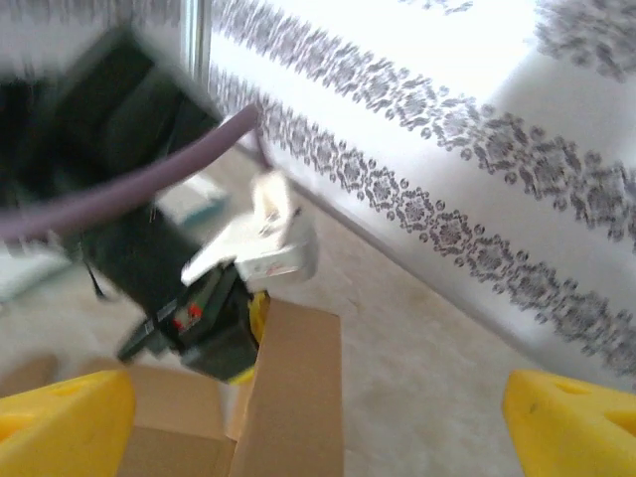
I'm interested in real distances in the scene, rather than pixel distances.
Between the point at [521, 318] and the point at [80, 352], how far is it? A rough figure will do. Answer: Roughly 0.50 m
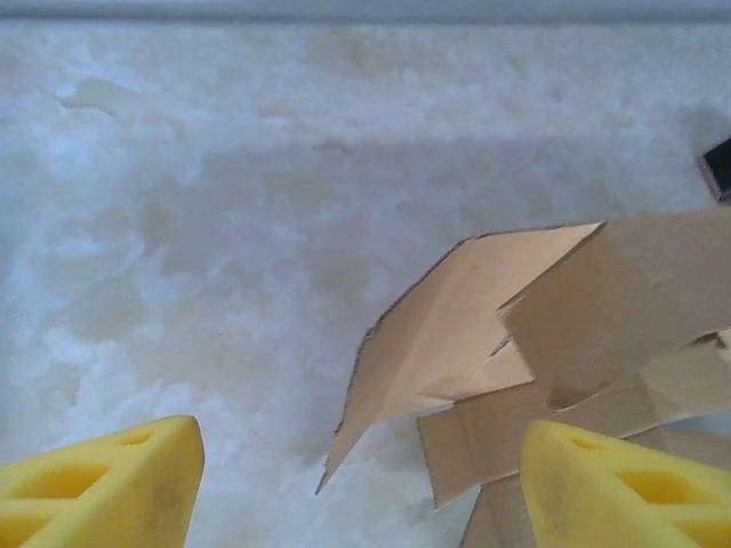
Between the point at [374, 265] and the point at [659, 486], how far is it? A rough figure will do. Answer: Roughly 0.23 m
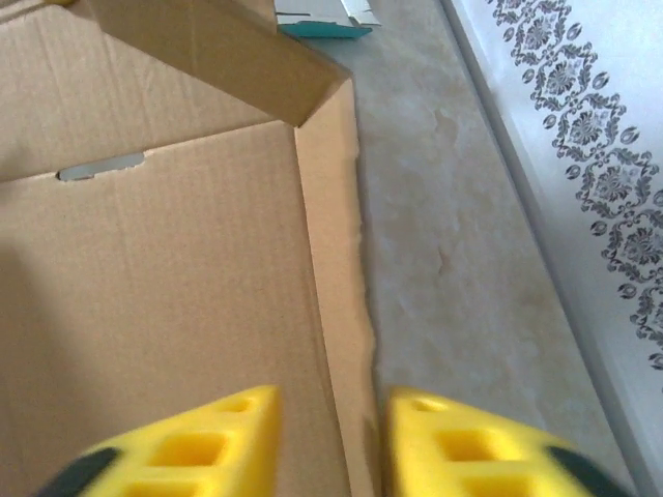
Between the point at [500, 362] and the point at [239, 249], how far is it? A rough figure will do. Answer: Roughly 0.27 m
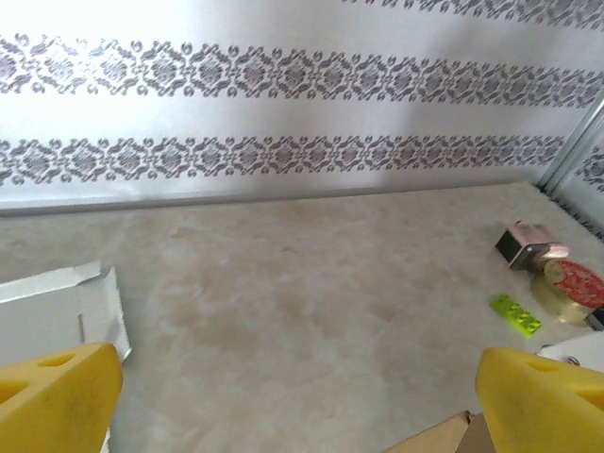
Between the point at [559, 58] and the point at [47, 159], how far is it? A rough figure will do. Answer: Roughly 0.84 m
